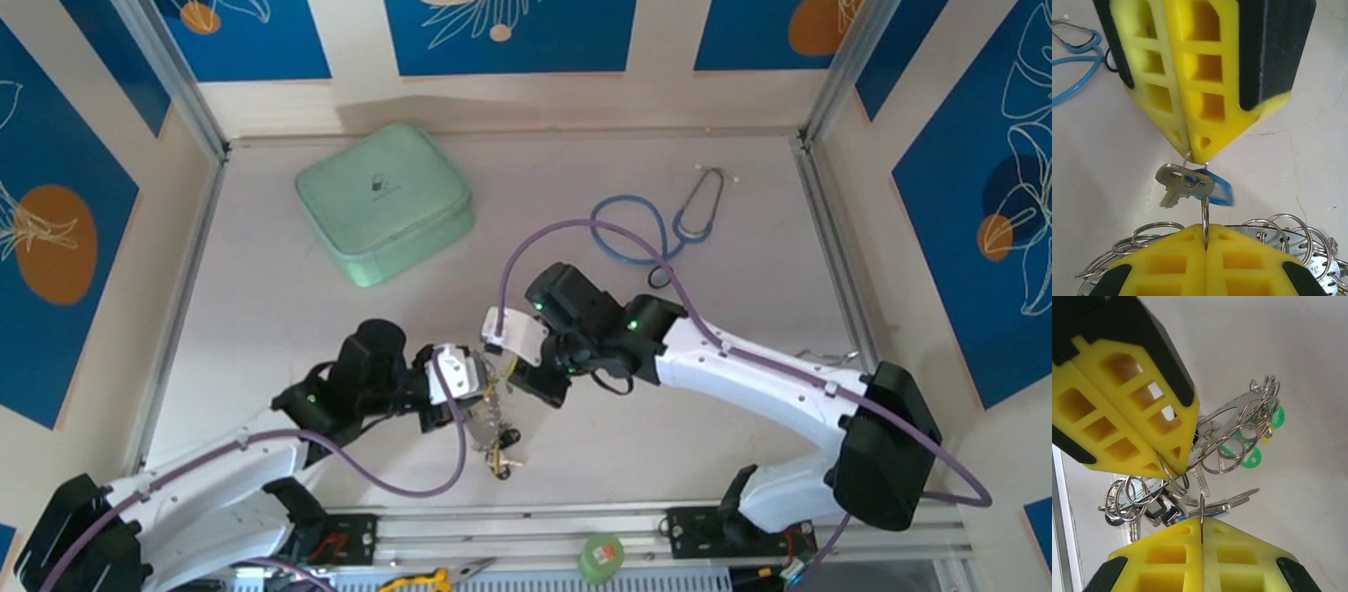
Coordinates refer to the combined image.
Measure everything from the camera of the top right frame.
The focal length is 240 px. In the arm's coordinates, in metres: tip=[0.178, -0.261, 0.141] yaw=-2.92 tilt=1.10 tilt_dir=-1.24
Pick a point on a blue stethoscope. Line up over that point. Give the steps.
Blue stethoscope: at (1058, 80)
Going straight down, the gripper lands at: (1240, 283)
Offset right in the picture ≈ -0.287 m
Offset up in the picture ≈ 0.319 m
Picture right, in the arm's axes = (cos(yaw), sin(yaw)) = (cos(-2.92), sin(-2.92)) = (-0.976, -0.220)
Picture up, in the arm's axes = (-sin(yaw), cos(yaw)) = (0.220, -0.976)
Move = offset right × picture right + offset up × picture up = -0.287 × (-0.976, -0.220) + 0.319 × (0.220, -0.976) = (0.350, -0.248) m
New position = tip + move = (0.178, -0.261) + (0.350, -0.248) = (0.528, -0.509) m
Length of the move = √(0.350² + (-0.248)²) = 0.429 m
Lined up already (within 0.02 m)? 0.429 ≥ 0.02, so no
